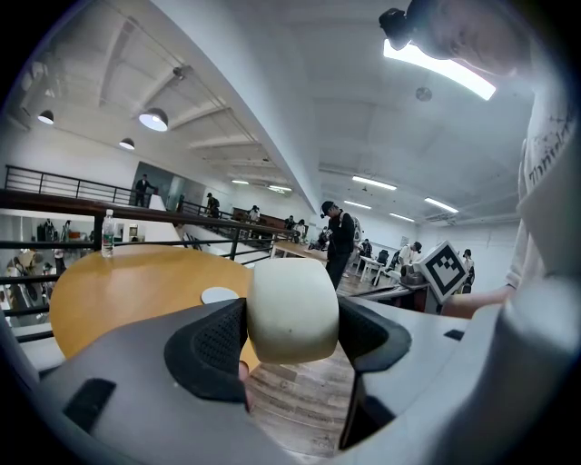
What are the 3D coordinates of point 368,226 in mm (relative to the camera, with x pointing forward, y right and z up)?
(6315, 3817, 248)

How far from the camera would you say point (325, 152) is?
3.928 meters

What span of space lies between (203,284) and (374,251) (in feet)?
23.740

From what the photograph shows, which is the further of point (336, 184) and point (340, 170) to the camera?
point (336, 184)

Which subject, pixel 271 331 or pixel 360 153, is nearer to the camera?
pixel 271 331

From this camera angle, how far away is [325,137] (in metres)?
3.274

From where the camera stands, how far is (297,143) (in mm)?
2483

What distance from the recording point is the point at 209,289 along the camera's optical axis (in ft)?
1.732

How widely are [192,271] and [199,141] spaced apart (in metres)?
6.745

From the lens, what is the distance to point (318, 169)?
4768 mm

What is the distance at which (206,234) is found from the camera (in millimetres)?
5093

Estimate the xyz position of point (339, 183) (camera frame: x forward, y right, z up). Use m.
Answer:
(5.640, 2.123, 2.134)

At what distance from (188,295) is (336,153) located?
4673 mm

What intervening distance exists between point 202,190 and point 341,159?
7182mm

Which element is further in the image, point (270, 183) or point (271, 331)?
point (270, 183)

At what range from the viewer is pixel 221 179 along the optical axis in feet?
23.003

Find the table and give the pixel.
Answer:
[127, 291]

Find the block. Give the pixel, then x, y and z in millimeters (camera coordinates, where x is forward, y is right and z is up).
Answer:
(292, 311), at (67, 1, -43)

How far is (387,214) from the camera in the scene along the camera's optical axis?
6109 mm
